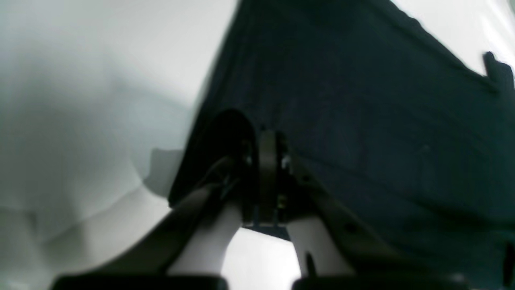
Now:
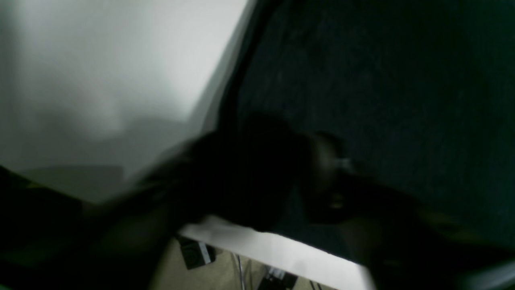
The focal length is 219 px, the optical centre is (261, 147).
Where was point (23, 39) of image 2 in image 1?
out of view
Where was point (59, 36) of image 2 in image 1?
out of view
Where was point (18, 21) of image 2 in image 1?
out of view
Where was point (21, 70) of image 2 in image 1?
out of view
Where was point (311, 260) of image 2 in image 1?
out of view
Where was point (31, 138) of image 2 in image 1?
out of view
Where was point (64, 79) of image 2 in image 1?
out of view
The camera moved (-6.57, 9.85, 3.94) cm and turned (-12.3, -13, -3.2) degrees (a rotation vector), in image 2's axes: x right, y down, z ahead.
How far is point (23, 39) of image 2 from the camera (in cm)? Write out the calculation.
Match in image 1: out of view, so can't triangulate
Estimated depth ≈ 11.1 cm
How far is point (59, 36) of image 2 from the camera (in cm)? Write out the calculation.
Match in image 1: out of view, so can't triangulate
Estimated depth ≈ 11.2 cm
